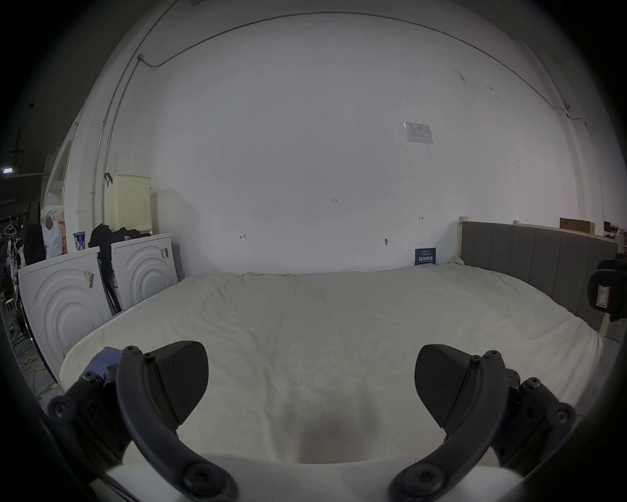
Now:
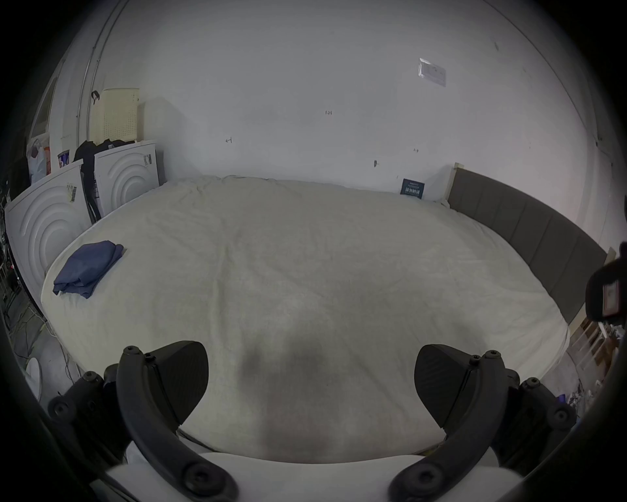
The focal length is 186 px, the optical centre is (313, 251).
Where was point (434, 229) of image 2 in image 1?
[456, 300]
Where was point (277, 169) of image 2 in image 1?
[293, 263]
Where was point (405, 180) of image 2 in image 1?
[417, 250]
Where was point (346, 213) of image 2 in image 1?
[371, 309]
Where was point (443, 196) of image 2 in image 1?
[455, 254]
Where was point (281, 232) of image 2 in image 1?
[314, 347]
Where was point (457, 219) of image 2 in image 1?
[474, 277]
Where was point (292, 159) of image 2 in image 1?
[306, 251]
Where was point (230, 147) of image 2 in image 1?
[245, 244]
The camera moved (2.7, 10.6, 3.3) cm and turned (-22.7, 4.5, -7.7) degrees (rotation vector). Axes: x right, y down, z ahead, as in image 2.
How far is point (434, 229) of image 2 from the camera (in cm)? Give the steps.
Same point in image 1: (456, 300)
Lens distortion: too large to triangulate
Depth ≈ 63.3 cm
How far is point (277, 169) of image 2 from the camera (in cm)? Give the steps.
Same point in image 1: (293, 263)
Lens distortion: too large to triangulate
Depth ≈ 112.3 cm
